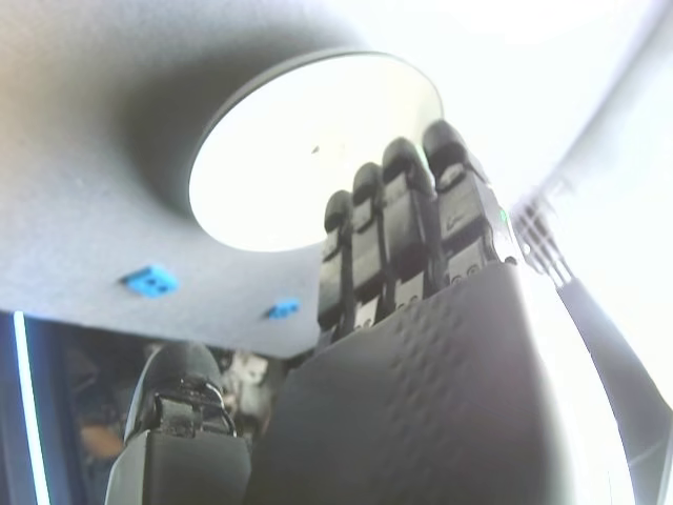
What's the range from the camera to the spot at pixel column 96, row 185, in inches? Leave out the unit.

8.0

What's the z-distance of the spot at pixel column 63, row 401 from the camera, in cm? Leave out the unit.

48.7

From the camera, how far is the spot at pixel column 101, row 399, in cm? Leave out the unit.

111.5

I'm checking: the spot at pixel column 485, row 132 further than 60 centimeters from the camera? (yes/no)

no

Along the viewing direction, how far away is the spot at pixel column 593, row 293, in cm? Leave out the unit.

61.8

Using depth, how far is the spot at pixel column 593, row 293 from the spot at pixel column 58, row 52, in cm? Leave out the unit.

73.6

